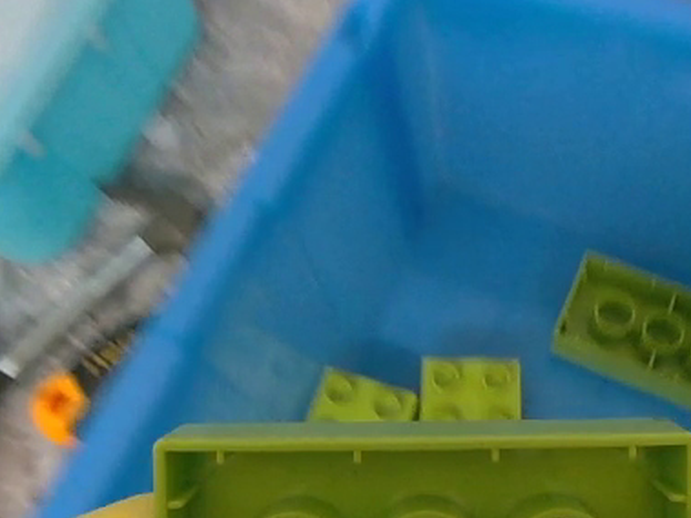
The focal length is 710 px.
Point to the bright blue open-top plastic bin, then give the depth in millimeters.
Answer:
(649, 168), 205 millimeters

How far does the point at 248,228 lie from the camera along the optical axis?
6.23 inches

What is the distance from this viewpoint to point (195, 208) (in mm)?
286

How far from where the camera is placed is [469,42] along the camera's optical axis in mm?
196

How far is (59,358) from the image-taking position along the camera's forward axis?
28.0 centimetres

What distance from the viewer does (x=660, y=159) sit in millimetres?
199

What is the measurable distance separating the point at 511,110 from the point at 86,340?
180mm

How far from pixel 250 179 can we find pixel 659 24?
0.337 feet

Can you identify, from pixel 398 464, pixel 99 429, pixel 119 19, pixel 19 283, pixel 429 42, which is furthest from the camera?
pixel 19 283

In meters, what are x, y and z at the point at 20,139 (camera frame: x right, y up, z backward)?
(-0.106, 0.039, -0.244)

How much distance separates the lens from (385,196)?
218 millimetres

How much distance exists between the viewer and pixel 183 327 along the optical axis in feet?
0.496

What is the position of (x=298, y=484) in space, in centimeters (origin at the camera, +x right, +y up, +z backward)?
(-0.5, -2.6, -8.1)

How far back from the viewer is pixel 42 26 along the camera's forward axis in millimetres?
241

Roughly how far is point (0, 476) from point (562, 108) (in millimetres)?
231

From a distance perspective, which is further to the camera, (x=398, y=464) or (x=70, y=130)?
(x=70, y=130)

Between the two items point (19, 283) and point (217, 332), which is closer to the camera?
point (217, 332)
